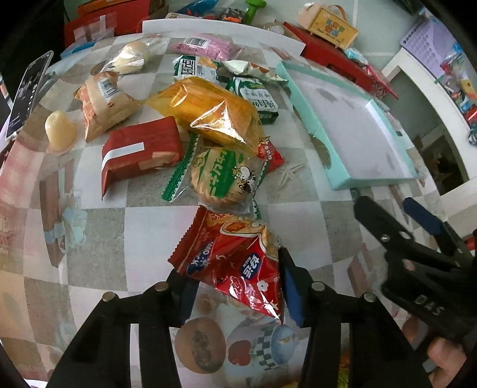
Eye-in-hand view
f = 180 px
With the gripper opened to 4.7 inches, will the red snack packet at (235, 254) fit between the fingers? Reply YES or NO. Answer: YES.
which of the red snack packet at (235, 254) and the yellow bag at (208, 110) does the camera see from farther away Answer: The yellow bag is farther.
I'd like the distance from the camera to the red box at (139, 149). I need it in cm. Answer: 12.4 centimetres, roughly.
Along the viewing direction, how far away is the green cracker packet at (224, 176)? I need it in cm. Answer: It's about 13.9 centimetres away.
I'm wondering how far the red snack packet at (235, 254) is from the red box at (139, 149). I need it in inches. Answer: Looks like 4.2 inches.
